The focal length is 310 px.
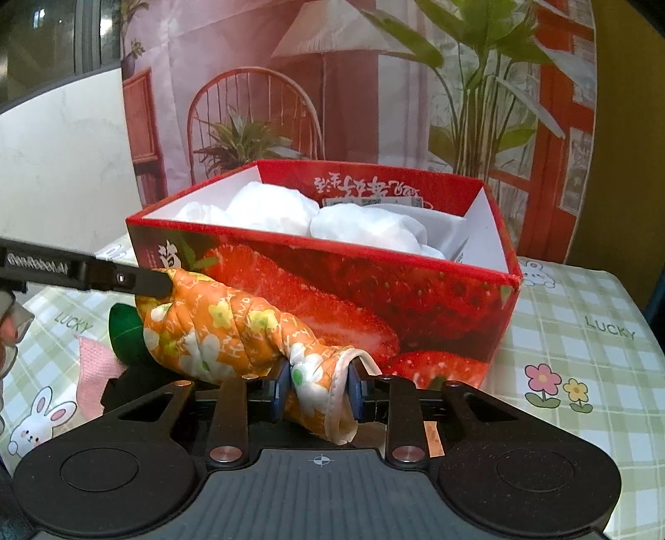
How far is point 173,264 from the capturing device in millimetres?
232

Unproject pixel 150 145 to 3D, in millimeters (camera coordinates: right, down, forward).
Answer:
(-519, -445, 776)

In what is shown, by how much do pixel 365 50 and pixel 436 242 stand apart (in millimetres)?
404

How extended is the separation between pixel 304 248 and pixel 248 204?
15.4cm

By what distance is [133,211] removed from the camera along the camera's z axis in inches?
40.11

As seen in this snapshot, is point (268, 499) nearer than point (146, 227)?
Yes

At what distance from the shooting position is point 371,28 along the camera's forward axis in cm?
38.8

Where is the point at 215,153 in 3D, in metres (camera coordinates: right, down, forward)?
(-0.260, -0.341, 0.692)

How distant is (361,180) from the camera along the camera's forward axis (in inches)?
14.09

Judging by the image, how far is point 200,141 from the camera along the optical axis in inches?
27.29

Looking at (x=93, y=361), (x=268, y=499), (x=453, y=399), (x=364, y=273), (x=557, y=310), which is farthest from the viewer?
(x=557, y=310)

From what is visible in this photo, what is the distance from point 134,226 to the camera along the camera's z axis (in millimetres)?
232

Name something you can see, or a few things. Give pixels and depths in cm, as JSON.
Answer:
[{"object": "pink cloth", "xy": [95, 365], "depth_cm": 23.8}, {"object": "box", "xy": [332, 283], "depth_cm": 17.7}, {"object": "checked tablecloth", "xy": [581, 332], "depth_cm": 26.1}]

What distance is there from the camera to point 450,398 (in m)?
0.079

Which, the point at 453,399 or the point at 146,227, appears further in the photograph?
the point at 146,227

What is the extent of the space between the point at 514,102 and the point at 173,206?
1.672ft

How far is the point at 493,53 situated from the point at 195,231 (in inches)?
19.93

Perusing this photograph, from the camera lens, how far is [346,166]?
14.07 inches
